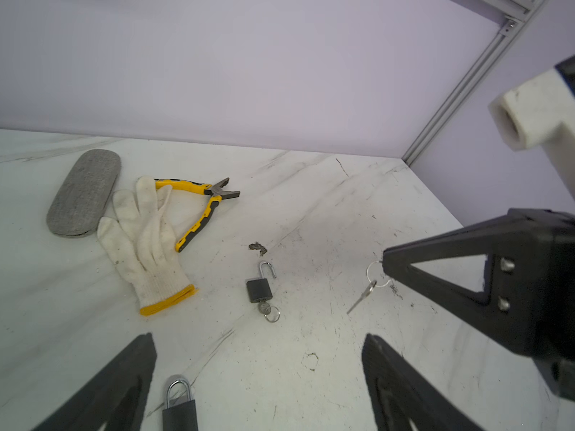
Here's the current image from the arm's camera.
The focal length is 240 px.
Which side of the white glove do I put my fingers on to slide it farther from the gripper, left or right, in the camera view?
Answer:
right
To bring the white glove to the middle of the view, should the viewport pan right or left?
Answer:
left
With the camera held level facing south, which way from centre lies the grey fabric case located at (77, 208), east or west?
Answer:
east
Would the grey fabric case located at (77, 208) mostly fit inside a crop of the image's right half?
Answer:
no
